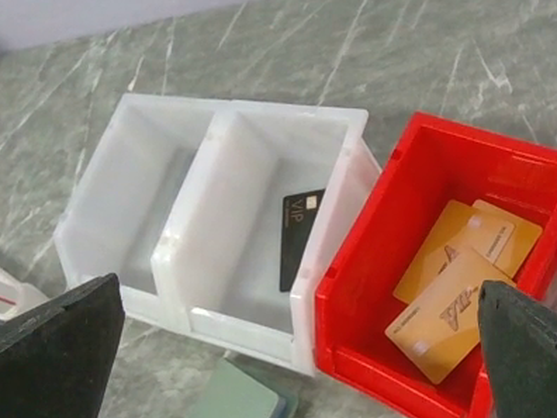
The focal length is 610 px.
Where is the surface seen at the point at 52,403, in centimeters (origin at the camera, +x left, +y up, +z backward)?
(4.1, -3.5, -11.4)

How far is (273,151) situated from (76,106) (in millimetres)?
303

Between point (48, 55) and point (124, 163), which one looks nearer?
point (124, 163)

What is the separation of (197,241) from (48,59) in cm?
44.7

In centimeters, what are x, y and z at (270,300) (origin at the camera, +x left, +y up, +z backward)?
(0.5, -7.2, -48.4)

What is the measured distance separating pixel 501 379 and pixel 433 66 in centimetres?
43.0

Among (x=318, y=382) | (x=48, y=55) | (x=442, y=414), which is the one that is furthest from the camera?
(x=48, y=55)

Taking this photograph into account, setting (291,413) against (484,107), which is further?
(484,107)

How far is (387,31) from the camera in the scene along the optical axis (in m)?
0.56

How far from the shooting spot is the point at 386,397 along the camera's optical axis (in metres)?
0.38

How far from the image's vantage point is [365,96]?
535 mm

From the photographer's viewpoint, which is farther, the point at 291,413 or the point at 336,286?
the point at 291,413

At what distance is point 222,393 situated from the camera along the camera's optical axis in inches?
17.32

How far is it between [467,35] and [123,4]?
15.93 inches

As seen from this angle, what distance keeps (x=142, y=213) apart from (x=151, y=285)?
7.3 centimetres

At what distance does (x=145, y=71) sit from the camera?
2.259 feet

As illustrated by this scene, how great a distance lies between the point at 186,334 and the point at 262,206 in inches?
4.96

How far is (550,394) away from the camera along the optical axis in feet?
0.32

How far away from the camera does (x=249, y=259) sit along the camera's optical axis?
51.0 cm

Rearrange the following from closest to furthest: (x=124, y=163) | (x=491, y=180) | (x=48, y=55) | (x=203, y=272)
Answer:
(x=491, y=180) → (x=203, y=272) → (x=124, y=163) → (x=48, y=55)

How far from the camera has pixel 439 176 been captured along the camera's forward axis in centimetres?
44.2

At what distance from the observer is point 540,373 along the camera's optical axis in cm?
10.3

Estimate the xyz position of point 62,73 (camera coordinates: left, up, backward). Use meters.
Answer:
(0.261, 0.164, -0.760)
